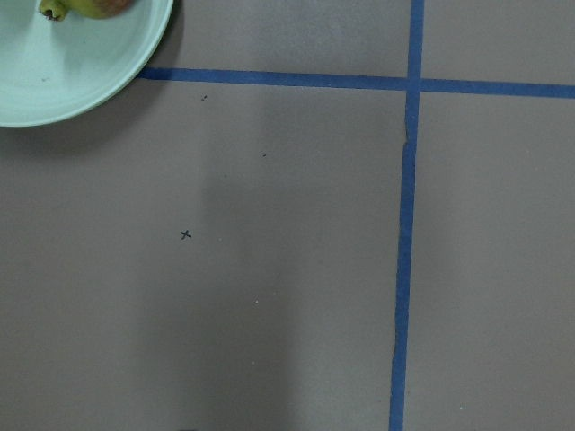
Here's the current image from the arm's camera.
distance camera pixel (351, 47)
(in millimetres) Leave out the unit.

322

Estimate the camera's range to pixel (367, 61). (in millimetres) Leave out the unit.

321

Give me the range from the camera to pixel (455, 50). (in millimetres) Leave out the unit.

319

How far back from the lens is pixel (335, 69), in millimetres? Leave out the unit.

322

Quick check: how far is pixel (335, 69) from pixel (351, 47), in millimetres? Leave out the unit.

22

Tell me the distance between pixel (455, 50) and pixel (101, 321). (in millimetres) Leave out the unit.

343

